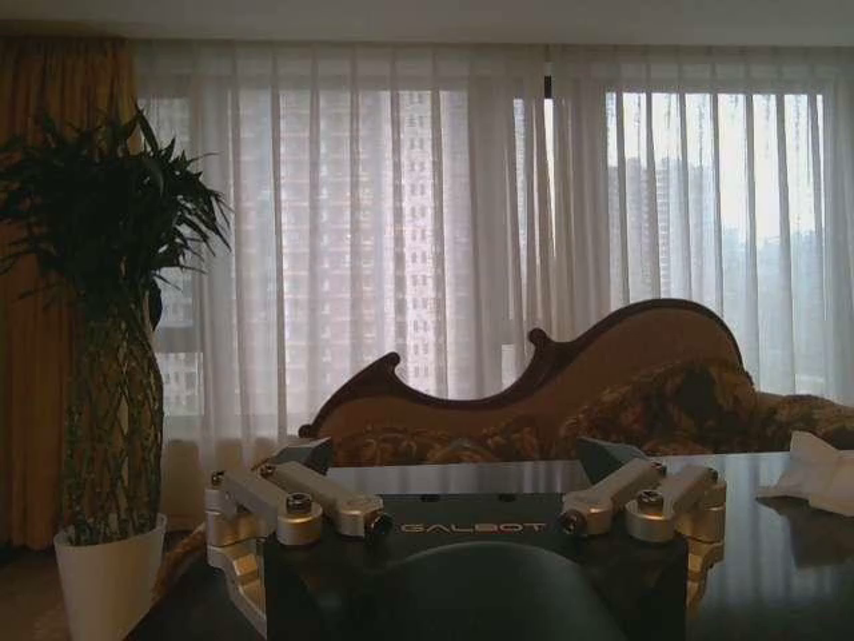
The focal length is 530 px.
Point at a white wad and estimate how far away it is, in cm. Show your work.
Pixel: (817, 470)
Endpoints: (806, 501), (819, 439)
Size in pixels = √((819 − 806)² + (501 − 439)²) = 63 px
Real size ≈ 6.7 cm
Distance from the camera = focal length × real size / size in pixels = 530 × 6.7 / 63 = 56.4 cm
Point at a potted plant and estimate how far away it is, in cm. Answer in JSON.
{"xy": [114, 362], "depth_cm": 171.4}
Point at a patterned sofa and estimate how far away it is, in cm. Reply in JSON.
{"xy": [626, 401], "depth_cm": 174.3}
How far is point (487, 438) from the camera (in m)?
1.747
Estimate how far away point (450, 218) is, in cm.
254.7
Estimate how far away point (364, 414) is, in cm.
188.6
